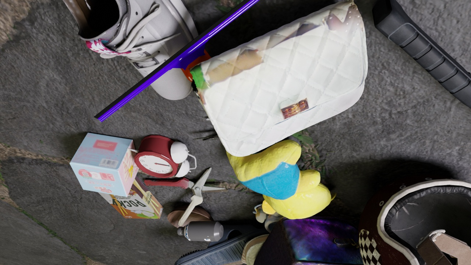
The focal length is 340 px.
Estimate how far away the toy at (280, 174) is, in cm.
61.6
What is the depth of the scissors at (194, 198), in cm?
74.2
